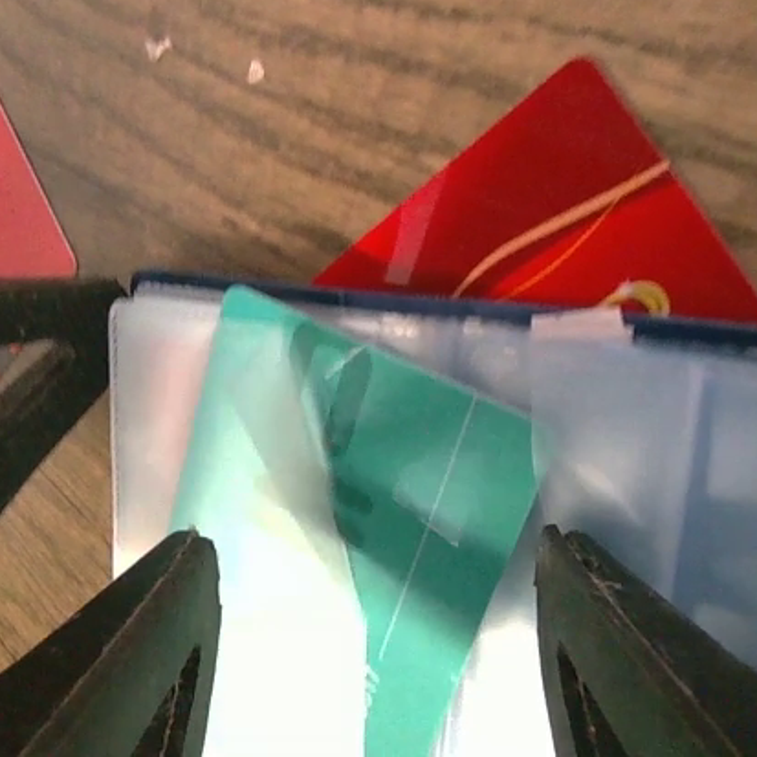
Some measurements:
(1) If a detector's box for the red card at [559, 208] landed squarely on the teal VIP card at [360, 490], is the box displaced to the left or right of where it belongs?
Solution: Left.
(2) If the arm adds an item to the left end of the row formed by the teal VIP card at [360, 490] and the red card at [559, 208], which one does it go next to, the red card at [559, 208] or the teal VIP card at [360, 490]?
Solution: The teal VIP card.
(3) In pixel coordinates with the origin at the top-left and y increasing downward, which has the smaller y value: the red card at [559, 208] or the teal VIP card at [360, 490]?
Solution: The red card.
